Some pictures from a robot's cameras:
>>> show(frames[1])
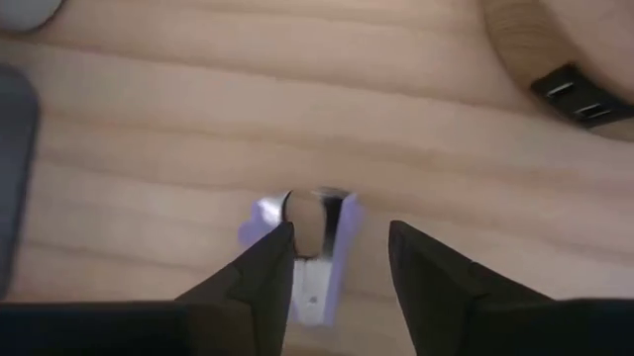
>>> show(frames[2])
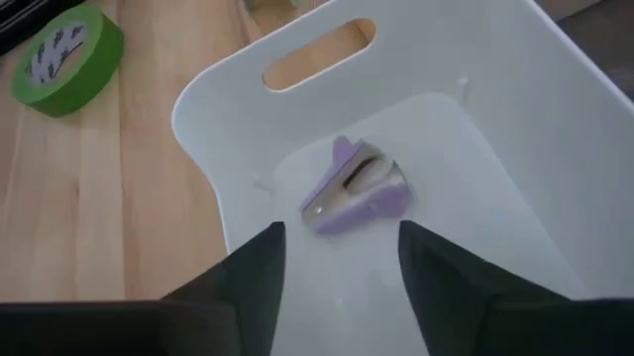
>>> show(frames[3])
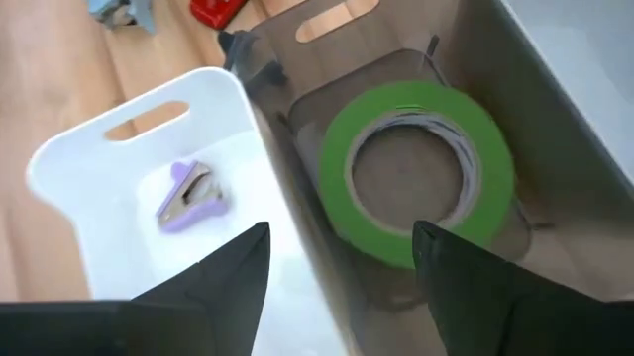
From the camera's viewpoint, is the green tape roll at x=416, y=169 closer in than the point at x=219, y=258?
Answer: no
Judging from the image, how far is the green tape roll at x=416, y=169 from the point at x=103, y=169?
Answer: 221 mm
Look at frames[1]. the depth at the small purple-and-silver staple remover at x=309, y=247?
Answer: 136 mm
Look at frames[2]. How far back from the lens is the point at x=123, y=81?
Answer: 303 mm
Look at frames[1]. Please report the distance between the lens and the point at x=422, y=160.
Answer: 145 mm
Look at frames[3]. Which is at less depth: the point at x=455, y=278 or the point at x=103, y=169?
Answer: the point at x=455, y=278
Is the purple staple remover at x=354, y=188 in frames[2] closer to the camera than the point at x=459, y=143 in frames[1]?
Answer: no
